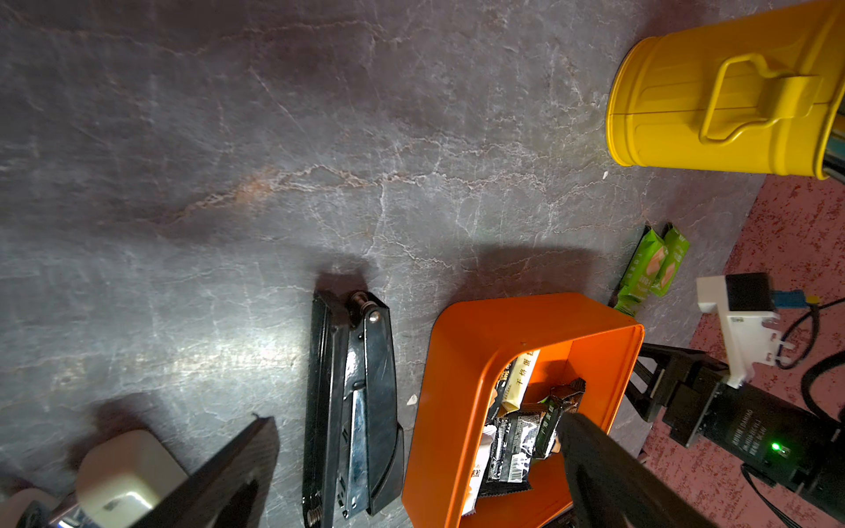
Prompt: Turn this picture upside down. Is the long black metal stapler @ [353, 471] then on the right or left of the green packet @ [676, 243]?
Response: right

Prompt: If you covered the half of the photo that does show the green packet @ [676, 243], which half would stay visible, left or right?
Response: left

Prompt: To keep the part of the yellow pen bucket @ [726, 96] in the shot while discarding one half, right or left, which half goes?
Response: left

